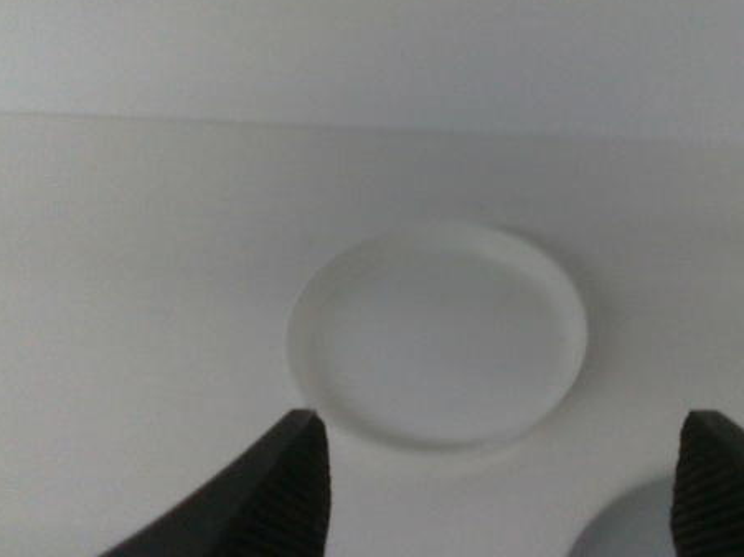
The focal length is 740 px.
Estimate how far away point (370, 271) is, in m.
0.51
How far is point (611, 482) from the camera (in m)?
0.40
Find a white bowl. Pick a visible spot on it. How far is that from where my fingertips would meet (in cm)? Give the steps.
Where the fingertips would meet: at (502, 464), depth ~ 11.9 cm
White bowl: at (439, 330), depth ~ 47.4 cm
Forward = object depth - fingertip depth = 47.4 - 11.9 = 35.5 cm
Right of the fingertips ~ -1.8 cm
Down from the fingertips ~ 1.0 cm
Total distance = sqrt(forward**2 + right**2 + down**2) = sqrt(35.5**2 + (-1.8)**2 + 1.0**2) = 35.6 cm
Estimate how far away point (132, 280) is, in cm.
51.6
